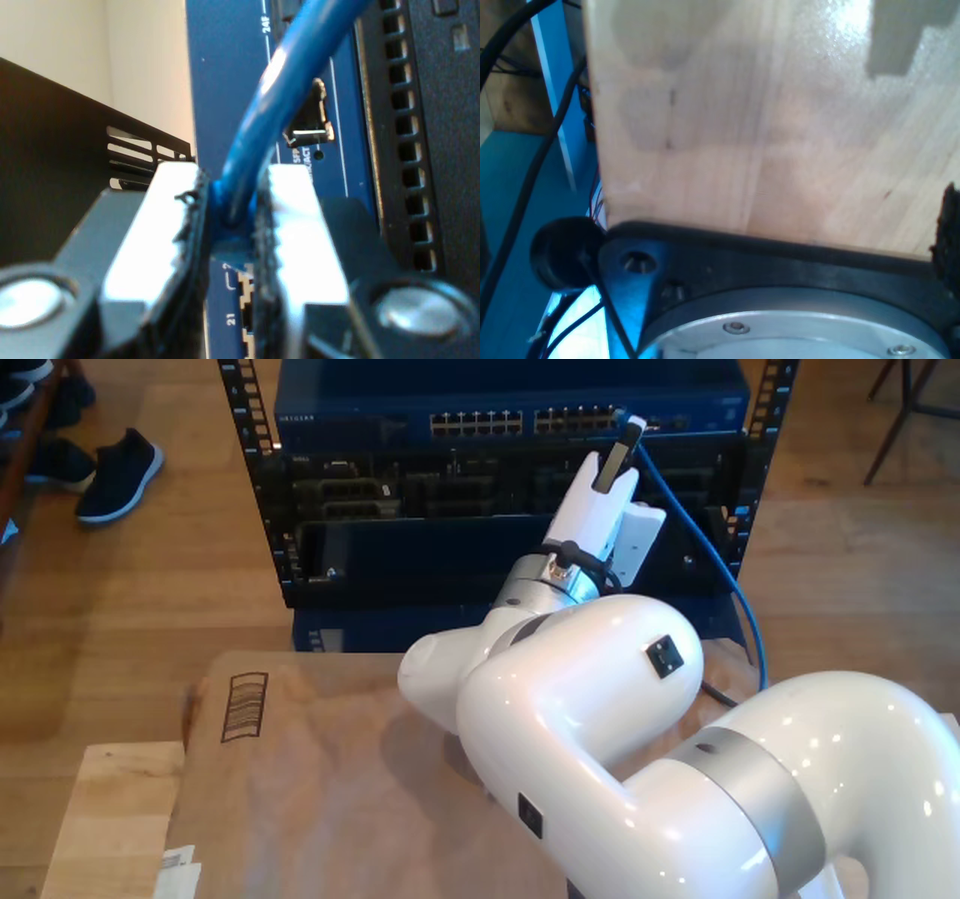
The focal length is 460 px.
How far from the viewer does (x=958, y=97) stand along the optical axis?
0.09 m

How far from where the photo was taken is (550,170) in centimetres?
109.3

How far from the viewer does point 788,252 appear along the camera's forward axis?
0.420 ft

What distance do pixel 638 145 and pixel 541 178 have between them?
41.34 inches

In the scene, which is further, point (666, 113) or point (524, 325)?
point (524, 325)

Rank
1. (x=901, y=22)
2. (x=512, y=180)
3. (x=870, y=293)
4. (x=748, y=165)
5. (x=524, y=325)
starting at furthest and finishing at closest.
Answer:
(x=512, y=180) > (x=524, y=325) > (x=870, y=293) > (x=748, y=165) > (x=901, y=22)

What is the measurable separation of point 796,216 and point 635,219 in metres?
0.04

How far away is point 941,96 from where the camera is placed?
0.09m

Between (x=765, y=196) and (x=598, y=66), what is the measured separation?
5.2 centimetres

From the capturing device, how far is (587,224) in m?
0.14

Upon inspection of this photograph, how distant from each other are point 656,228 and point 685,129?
0.04 metres

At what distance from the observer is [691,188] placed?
11.9cm

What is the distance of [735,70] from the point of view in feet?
0.31

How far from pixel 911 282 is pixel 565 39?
34.74 inches

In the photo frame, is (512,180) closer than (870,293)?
No

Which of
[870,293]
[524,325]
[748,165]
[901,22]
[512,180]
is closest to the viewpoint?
[901,22]

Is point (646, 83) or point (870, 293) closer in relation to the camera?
point (646, 83)

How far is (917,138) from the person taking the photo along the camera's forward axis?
0.10 meters

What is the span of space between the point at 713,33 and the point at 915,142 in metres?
0.05

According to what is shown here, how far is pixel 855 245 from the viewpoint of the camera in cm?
12.8

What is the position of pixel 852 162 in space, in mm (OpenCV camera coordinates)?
(32, -5, 108)

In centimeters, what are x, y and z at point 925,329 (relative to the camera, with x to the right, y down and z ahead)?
(6.6, 4.7, 14.6)

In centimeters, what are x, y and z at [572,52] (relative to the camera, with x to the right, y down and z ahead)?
(-29.5, -26.5, 93.4)
